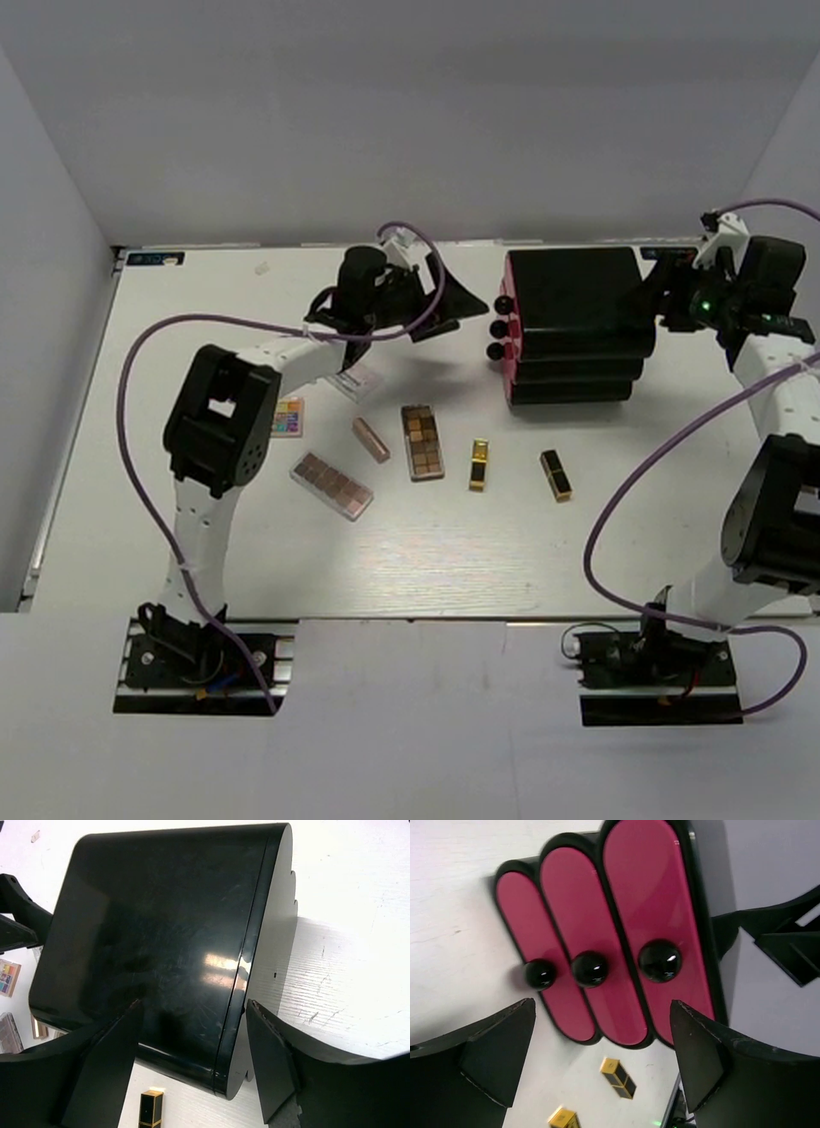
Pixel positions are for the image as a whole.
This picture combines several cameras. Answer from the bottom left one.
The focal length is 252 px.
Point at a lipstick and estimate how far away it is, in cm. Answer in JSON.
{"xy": [150, 1109], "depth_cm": 33.2}
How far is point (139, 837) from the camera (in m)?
0.20
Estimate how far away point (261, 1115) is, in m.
0.30
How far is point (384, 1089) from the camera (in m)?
0.04
